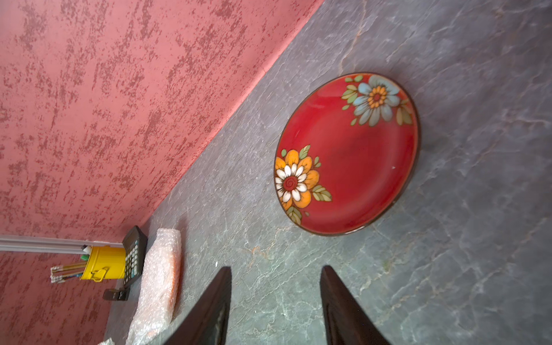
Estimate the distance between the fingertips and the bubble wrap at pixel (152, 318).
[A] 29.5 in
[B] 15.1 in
B
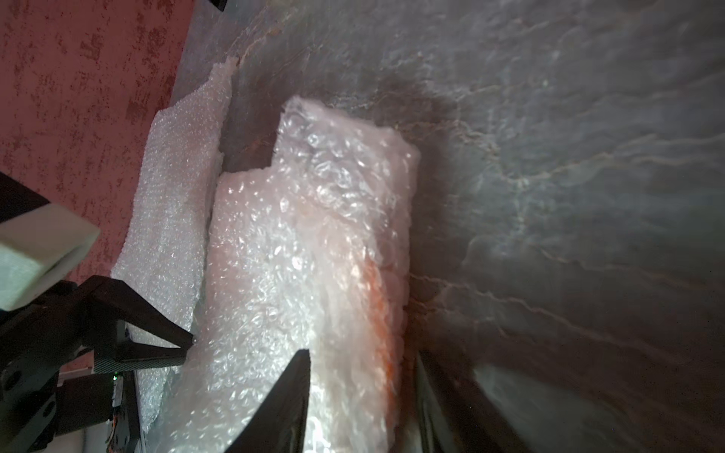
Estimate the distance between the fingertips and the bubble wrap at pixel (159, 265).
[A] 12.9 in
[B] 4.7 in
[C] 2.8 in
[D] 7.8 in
A
